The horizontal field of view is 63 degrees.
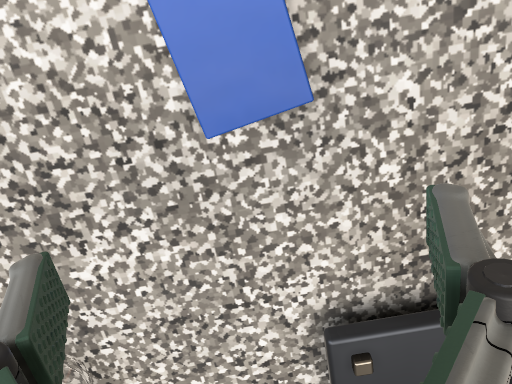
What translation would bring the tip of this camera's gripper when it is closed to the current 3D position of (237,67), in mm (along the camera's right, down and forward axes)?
(-3, -81, 47)

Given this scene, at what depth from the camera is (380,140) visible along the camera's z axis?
0.742 feet

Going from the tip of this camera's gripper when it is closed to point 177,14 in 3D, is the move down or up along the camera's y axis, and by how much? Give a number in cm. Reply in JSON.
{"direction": "up", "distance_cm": 10.3}

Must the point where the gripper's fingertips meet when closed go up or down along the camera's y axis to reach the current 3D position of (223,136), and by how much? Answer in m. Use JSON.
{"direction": "up", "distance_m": 0.050}

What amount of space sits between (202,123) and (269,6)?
65 mm

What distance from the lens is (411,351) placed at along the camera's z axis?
0.26 metres

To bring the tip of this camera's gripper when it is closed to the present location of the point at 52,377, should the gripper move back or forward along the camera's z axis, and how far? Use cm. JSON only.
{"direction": "back", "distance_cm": 3.8}

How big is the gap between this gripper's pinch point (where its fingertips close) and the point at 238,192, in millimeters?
81

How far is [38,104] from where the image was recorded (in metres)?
0.21

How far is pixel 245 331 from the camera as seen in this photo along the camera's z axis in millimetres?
278

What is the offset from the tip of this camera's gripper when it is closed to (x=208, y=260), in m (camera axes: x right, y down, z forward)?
(-0.023, 0.022, 0.096)

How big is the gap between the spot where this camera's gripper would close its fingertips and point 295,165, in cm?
8.6

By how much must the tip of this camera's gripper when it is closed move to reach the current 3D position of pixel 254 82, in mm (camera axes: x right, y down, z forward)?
(5, -75, 51)

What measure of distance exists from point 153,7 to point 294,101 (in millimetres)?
80

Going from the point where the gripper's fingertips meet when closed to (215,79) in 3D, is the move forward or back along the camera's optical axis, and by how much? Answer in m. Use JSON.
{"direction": "forward", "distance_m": 0.049}

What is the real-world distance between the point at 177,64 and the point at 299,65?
6.0 centimetres

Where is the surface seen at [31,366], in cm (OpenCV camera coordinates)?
(-6.1, 4.8, 11.4)

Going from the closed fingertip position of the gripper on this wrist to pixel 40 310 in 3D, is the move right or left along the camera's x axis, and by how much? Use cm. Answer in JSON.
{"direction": "left", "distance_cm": 6.0}

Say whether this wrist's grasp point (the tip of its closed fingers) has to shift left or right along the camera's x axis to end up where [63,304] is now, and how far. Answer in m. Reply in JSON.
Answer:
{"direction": "left", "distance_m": 0.065}

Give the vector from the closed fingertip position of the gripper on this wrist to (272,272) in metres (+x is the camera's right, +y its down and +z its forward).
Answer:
(0.016, 0.030, 0.102)
